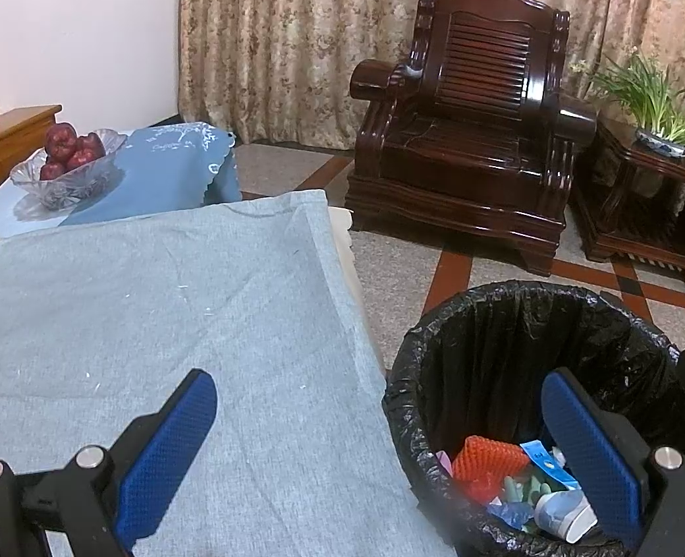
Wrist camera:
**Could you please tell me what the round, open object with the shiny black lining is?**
It is a trash bin lined with a black plastic bag.

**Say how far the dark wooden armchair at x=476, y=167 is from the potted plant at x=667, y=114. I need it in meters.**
0.887

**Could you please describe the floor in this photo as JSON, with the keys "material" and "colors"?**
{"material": "tile", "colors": ["speckled grey", "reddish brown"]}

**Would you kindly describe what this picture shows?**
Two blue-padded gripper fingers are in front of a cloth-covered surface and a lined bin holding some items, with a bowl of red fruit, a carved wooden armchair, a green plant and patterned curtains beyond.

